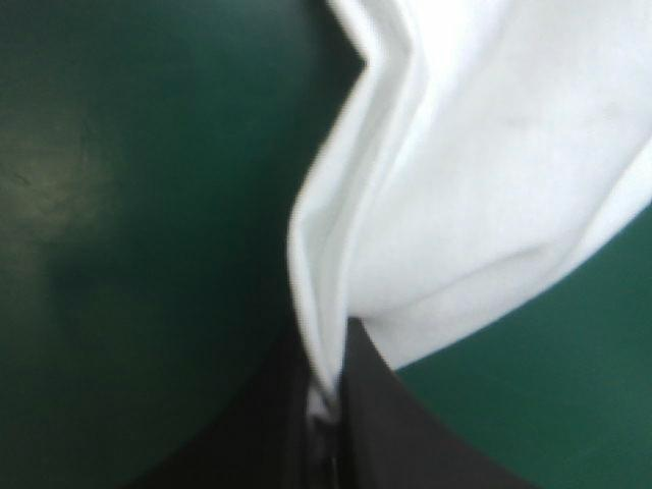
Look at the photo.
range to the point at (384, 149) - 0.10 m
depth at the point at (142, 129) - 0.10 m
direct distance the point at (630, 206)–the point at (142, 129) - 0.11 m
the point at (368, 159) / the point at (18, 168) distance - 0.07 m
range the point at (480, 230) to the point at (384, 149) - 0.03 m
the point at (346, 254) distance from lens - 0.10 m
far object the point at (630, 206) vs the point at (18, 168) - The point at (630, 206)
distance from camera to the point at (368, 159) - 0.10 m
